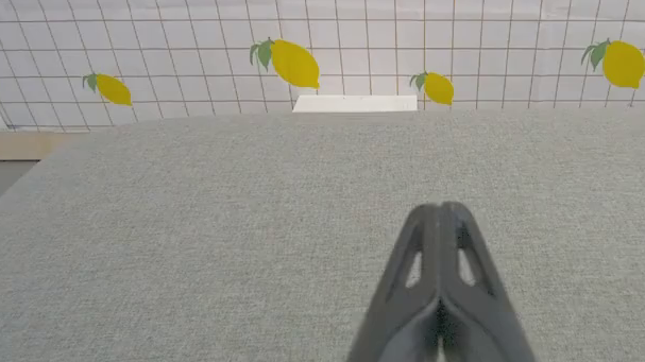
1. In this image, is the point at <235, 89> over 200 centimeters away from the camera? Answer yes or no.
No.
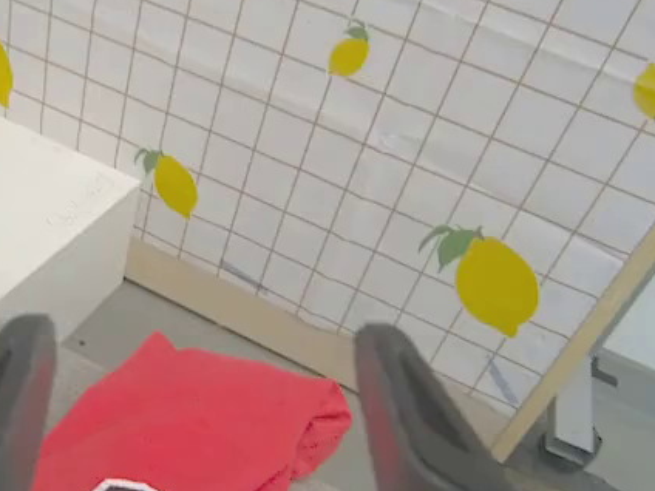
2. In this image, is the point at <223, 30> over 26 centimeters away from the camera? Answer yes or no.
Yes.
